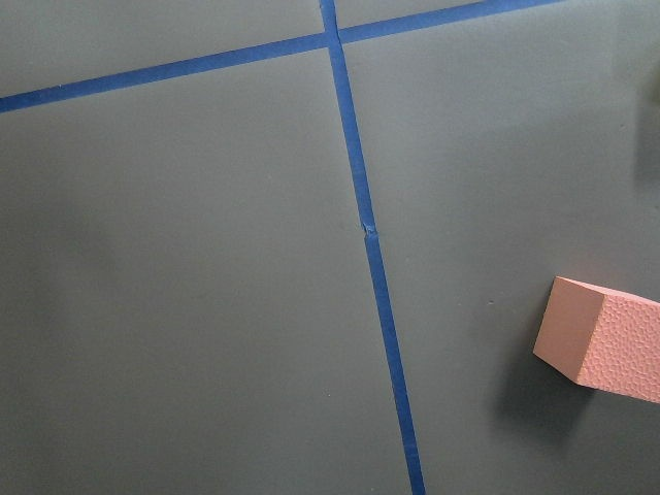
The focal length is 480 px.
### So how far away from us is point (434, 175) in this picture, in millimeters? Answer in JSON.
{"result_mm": 338}

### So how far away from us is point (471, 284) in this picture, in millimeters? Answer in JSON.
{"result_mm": 347}

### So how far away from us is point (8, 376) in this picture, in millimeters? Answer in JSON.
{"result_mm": 348}

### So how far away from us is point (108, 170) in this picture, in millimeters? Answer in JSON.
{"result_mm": 333}

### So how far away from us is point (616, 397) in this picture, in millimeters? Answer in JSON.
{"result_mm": 359}

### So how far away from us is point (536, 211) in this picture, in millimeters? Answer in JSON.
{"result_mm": 343}

